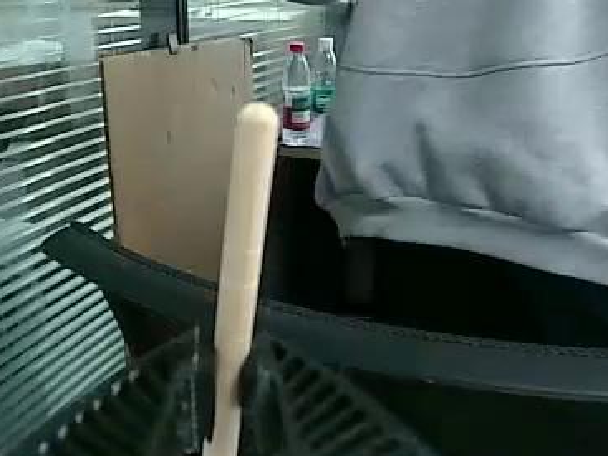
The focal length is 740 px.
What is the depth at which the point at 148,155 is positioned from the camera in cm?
115.1

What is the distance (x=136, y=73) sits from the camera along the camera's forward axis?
108.9 centimetres

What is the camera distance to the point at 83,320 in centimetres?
112.2

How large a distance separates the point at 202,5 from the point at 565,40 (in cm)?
71.5

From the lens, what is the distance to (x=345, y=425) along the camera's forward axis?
10.7 cm

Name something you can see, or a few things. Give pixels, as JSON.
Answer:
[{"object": "held chopstick", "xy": [241, 254]}]

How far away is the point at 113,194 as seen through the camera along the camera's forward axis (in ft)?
3.641

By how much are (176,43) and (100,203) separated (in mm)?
279

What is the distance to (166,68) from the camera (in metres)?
1.150

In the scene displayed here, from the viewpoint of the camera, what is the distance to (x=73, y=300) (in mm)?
1095

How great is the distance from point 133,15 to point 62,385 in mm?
557

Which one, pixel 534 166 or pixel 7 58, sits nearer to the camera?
pixel 534 166

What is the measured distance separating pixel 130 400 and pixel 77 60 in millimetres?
982

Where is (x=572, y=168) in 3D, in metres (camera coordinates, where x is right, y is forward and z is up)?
(0.257, 0.731, 0.057)

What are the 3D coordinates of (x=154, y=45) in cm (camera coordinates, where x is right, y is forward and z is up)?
(-22.9, 114.3, 28.0)

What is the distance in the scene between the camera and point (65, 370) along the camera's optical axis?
3.608ft

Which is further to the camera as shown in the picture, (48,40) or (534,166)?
(48,40)

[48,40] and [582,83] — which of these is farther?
[48,40]
